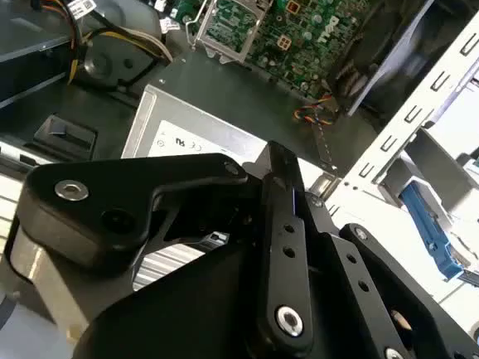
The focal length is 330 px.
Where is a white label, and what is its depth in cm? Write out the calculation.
Pixel: (84, 5)
Opposite edges: (71, 12), (92, 0)
Apparent size = sqrt((92 - 71)**2 + (12 - 0)**2) = 24 px
Actual size ~ 2.1 cm
Depth = focal length * actual size / apparent size = 330 * 2.1 / 24 = 28.9 cm
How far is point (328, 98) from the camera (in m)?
0.307
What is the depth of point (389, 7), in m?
0.226
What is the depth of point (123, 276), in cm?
6.8
